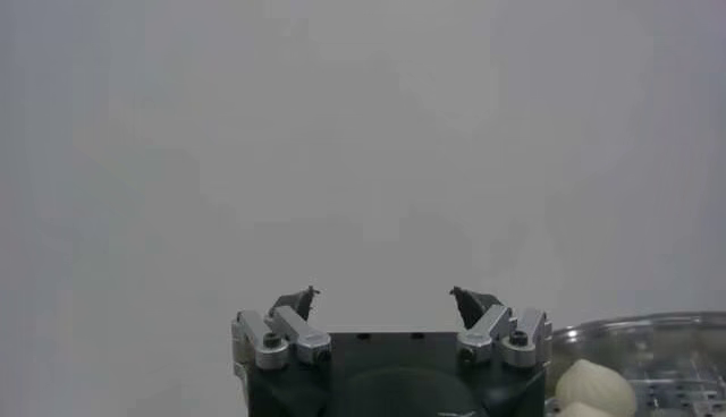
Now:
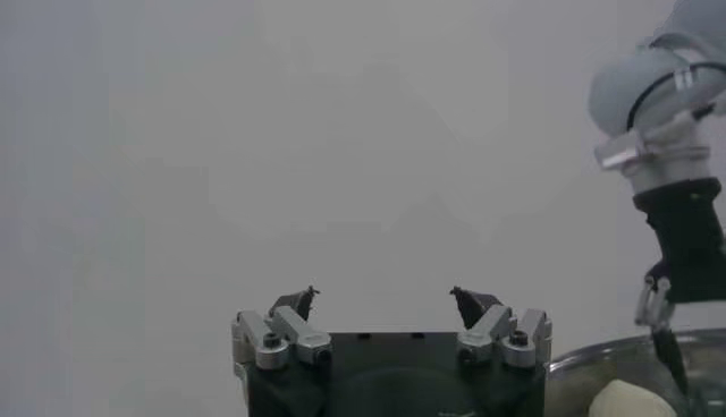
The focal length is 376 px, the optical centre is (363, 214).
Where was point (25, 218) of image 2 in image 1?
[10, 198]
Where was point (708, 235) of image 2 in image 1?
moved
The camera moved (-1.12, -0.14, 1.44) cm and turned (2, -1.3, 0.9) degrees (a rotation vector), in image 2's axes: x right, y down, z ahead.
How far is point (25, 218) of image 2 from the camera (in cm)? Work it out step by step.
Same point in image 1: (10, 198)
Lens distortion: small
With the camera's turn undone = (10, 198) rotated by (-2, 1.3, -0.9) degrees = (26, 217)
Shift in x = 26 − 25 = 1 px, too small to triangulate
Estimated depth ≈ 57.5 cm
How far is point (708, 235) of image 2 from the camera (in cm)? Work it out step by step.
Same point in image 1: it moved, so can't triangulate
Estimated depth ≈ 33.9 cm
